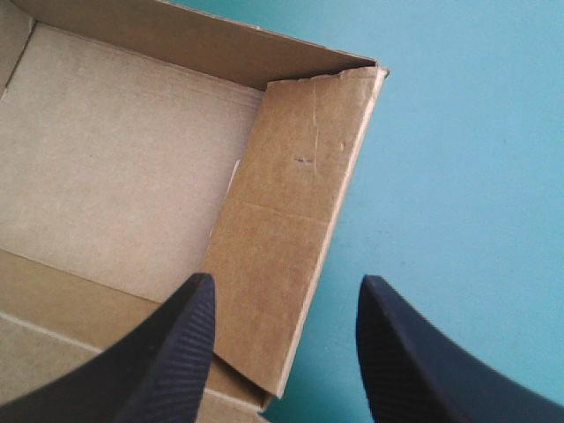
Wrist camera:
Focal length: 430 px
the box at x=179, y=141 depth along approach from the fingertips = 22 cm.
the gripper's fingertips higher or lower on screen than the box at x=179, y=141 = Lower.
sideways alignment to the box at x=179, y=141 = Left: 8 cm.
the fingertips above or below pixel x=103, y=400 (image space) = Above.
